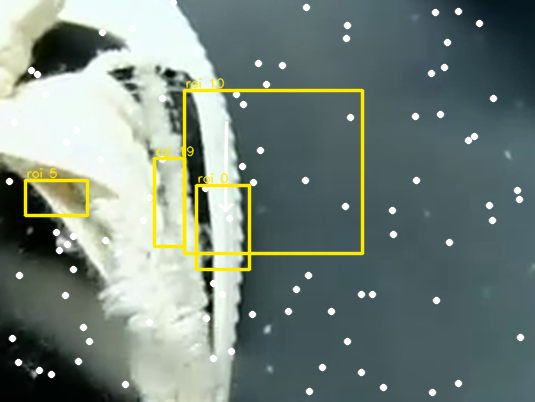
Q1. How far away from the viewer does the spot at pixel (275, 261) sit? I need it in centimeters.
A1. 14.6 cm

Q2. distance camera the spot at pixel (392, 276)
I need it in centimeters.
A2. 15.1 cm

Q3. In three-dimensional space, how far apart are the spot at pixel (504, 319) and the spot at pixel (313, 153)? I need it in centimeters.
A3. 10.0 cm

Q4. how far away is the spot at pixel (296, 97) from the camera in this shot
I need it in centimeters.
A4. 16.0 cm

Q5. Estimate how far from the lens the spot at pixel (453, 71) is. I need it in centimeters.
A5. 17.3 cm

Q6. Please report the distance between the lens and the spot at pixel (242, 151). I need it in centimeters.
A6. 15.2 cm

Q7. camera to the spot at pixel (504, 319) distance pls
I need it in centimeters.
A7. 15.4 cm

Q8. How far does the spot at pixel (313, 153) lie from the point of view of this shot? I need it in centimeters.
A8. 15.6 cm

